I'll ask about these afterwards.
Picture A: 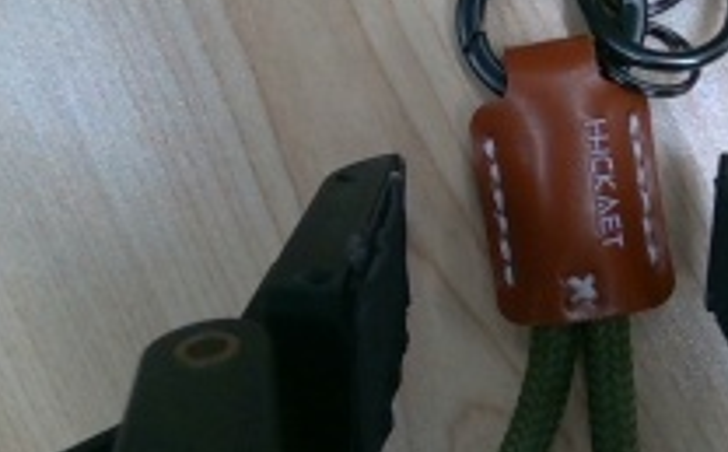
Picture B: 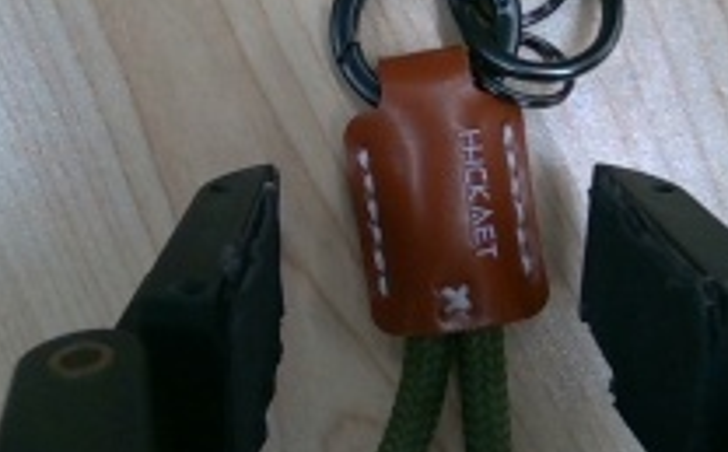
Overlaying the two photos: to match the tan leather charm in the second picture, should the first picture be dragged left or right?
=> left
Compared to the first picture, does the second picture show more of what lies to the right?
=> yes
